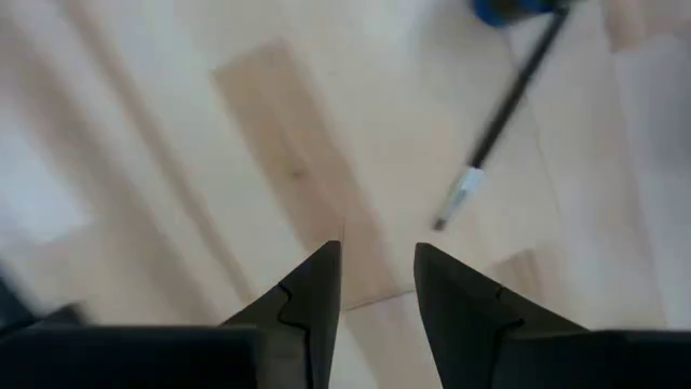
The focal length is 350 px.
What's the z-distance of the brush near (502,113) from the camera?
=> about 172 millimetres
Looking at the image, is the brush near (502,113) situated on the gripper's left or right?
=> right
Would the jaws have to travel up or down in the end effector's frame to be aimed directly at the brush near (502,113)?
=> up
